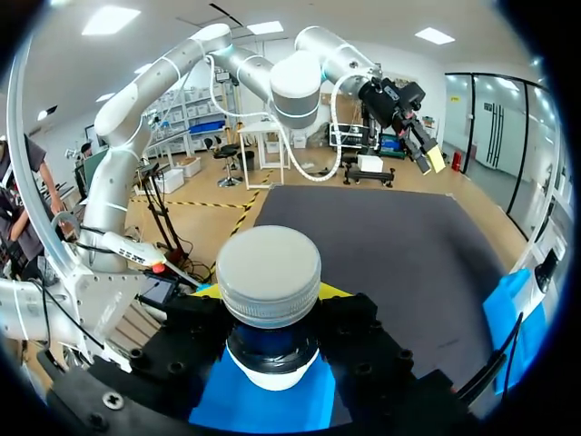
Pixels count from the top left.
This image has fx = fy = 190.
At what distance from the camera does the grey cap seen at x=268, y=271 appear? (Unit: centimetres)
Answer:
7.0 centimetres.
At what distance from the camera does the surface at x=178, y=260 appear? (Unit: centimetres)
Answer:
130.1 centimetres.
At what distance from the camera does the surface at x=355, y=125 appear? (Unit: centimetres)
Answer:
303.7 centimetres.
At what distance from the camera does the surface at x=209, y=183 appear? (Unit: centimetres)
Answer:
257.2 centimetres.
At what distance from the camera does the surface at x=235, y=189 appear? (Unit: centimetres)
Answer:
234.5 centimetres.
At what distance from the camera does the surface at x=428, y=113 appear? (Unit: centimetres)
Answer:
303.8 centimetres.
